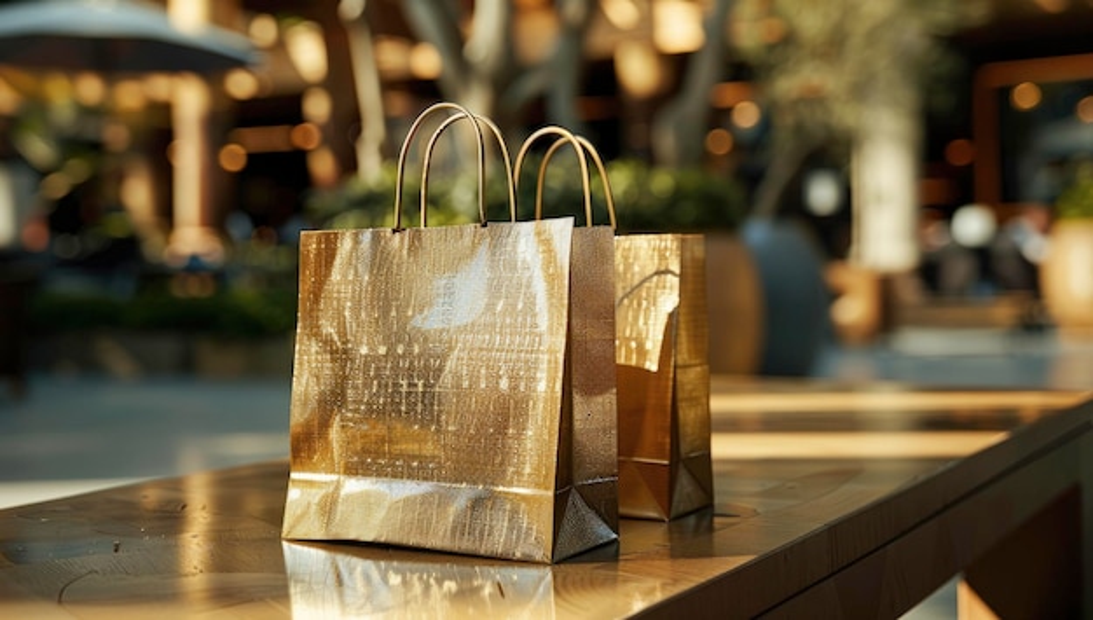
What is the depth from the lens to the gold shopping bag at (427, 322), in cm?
105.0
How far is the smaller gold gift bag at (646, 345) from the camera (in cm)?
120.2
